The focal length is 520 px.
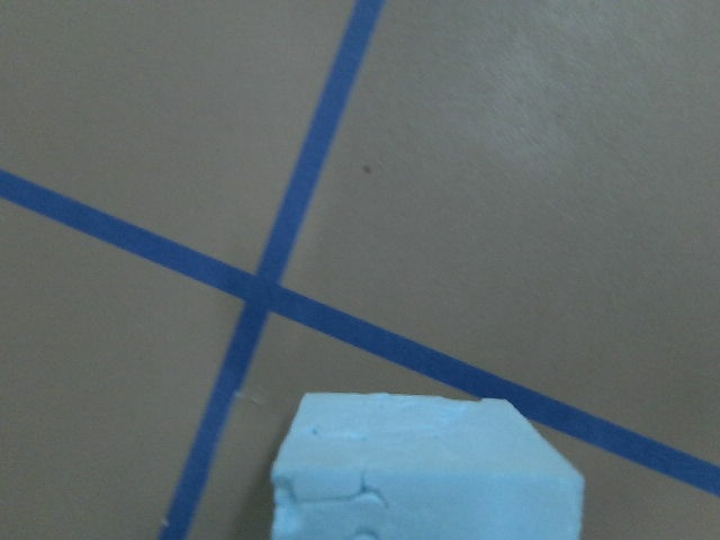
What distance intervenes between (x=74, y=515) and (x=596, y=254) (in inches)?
8.55

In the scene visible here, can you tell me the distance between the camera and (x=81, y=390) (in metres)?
0.195

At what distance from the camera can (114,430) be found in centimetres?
19.4

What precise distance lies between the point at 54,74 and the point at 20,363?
0.112 m

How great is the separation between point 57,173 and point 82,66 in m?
0.043

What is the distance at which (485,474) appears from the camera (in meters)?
0.107

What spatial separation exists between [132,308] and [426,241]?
113mm

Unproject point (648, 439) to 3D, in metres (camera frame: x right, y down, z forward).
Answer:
(0.104, 0.062, 0.186)

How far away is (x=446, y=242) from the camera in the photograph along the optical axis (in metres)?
0.192

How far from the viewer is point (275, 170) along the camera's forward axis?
195mm

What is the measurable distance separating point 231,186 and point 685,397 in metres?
0.183

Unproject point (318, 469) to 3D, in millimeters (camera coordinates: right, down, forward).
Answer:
(-9, 42, 107)

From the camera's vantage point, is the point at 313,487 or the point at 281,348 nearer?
the point at 313,487

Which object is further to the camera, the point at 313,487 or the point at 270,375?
the point at 270,375

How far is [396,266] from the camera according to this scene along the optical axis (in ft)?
0.632

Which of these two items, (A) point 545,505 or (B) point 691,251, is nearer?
(A) point 545,505

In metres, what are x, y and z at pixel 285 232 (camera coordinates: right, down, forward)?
(-0.028, -0.013, 0.195)

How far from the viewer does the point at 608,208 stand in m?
0.190

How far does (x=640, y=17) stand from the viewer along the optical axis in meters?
0.188

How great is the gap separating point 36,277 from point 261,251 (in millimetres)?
87

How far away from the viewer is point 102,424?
7.65 inches
